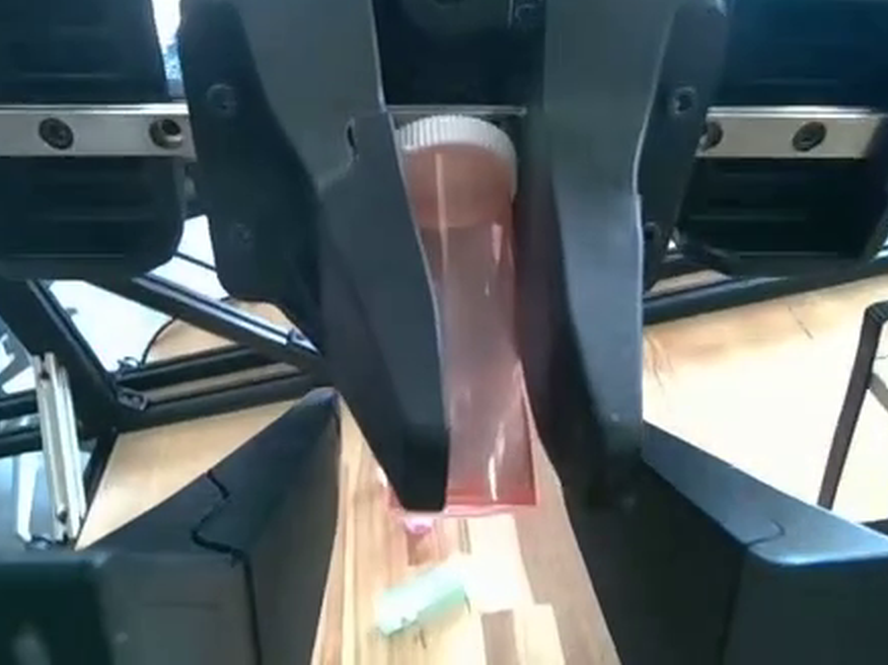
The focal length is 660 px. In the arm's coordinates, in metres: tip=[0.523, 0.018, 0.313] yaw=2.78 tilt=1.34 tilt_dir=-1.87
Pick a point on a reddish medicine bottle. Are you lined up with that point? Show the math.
Reddish medicine bottle: pixel (457, 321)
Going straight down, the gripper lands at: (461, 411)
Gap right in the image: about 0.003 m
Gap up in the image: about 0.003 m
Image right, in the arm's axes = (cos(yaw), sin(yaw)) = (cos(2.78), sin(2.78)) = (-0.935, 0.354)
Image up, in the arm's axes = (-sin(yaw), cos(yaw)) = (-0.354, -0.935)
Move = gap right * image right + gap up * image up = 0.003 * (-0.935, 0.354) + 0.003 * (-0.354, -0.935) = (-0.004, -0.002) m
Target = tip + move = (0.523, 0.018) + (-0.004, -0.002) = (0.519, 0.016) m
Length of the move = sqrt((-0.004)^2 + (-0.002)^2) = 0.004 m
Lined up (within 0.02 m)? 0.004 < 0.02, so yes
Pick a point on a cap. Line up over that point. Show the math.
Cap: pixel (457, 132)
Going straight down, the gripper lands at: (461, 411)
Gap right in the image: about 0.009 m
Gap up in the image: about 0.026 m
Image right, in the arm's axes = (cos(yaw), sin(yaw)) = (cos(2.78), sin(2.78)) = (-0.935, 0.354)
Image up, in the arm's axes = (-sin(yaw), cos(yaw)) = (-0.354, -0.935)
Move = gap right * image right + gap up * image up = 0.009 * (-0.935, 0.354) + 0.026 * (-0.354, -0.935) = (-0.018, -0.021) m
Target = tip + move = (0.523, 0.018) + (-0.018, -0.021) = (0.505, -0.003) m
Length of the move = sqrt((-0.018)^2 + (-0.021)^2) = 0.028 m
Lined up before moving (within 0.02 m)? 0.028 >= 0.02, so no
